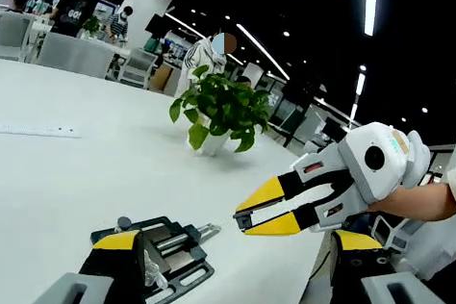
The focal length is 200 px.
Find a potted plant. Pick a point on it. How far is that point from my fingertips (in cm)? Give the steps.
Where the fingertips would meet: pixel (239, 240), depth ≈ 11.6 cm
Potted plant: pixel (222, 108), depth ≈ 64.7 cm
Forward = object depth - fingertip depth = 64.7 - 11.6 = 53.1 cm
Right of the fingertips ≈ -4.0 cm
Down from the fingertips ≈ -17.9 cm
Total distance = sqrt(forward^2 + right^2 + down^2) = sqrt(53.1^2 + (-4.0)^2 + (-17.9)^2) = 56.2 cm
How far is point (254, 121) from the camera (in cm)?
67.4
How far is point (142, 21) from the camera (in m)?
4.121
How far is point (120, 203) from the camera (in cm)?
31.0
